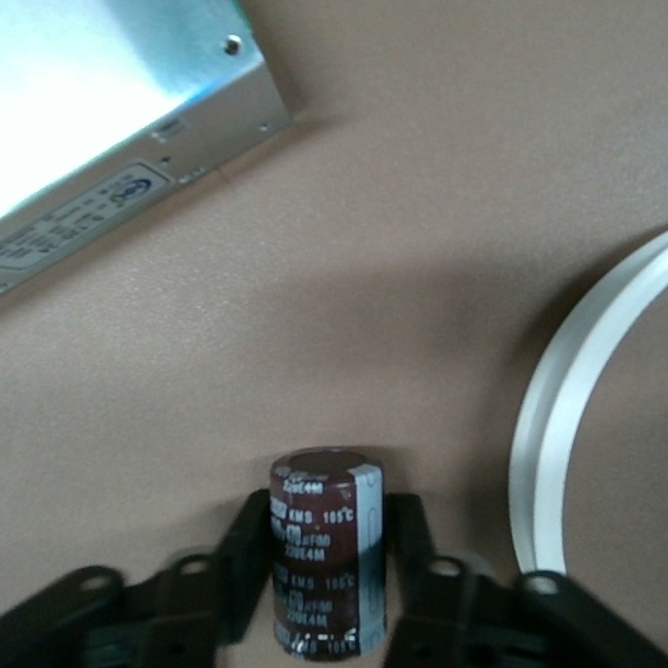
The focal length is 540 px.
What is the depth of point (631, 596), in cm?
15.9
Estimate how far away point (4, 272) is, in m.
0.14
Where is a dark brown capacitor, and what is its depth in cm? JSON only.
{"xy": [320, 550], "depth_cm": 13.1}
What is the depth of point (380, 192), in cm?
15.2
